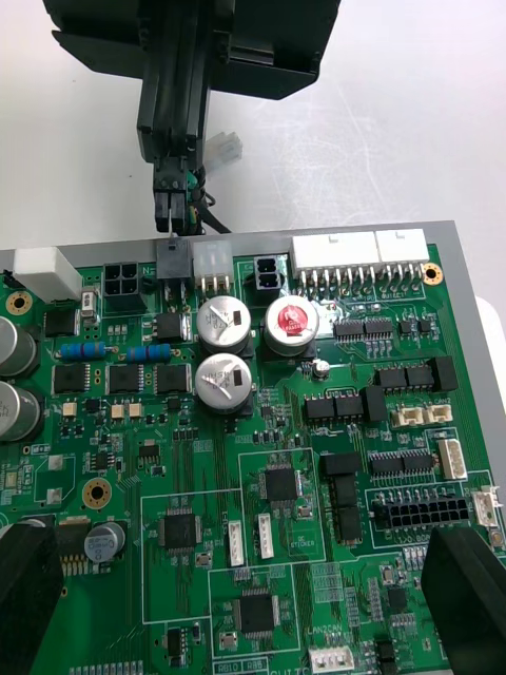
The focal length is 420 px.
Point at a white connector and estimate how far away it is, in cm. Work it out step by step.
Pixel: (452, 458)
Edges: (448, 439), (456, 479)
Span in pixels = sqrt((456 - 448)**2 + (479 - 439)**2) = 41 px
Real span ~ 1.2 cm
Depth = focal length * real span / span in pixels = 420 * 1.2 / 41 = 12.3 cm
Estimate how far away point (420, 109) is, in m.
0.38
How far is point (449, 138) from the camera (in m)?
0.37
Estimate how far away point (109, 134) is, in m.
0.36
